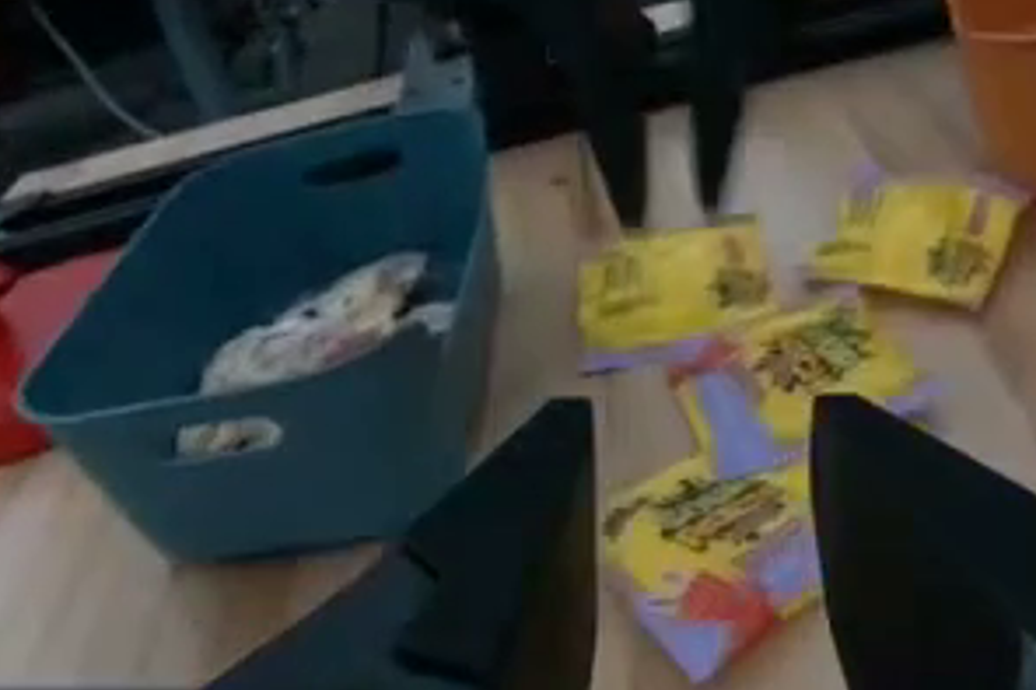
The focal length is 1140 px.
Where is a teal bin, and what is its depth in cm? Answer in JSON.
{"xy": [341, 194], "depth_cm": 52.6}
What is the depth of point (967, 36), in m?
0.440
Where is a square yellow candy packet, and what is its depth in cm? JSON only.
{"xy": [754, 376], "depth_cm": 40.4}
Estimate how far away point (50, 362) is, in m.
0.393
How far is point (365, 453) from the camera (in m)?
0.362
